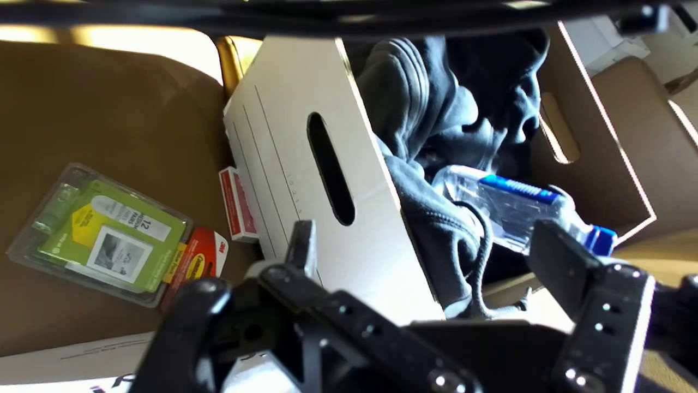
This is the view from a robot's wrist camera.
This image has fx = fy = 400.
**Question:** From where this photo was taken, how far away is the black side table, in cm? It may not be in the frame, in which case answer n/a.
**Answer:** n/a

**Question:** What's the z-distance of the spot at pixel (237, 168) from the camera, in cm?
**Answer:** About 50.3 cm.

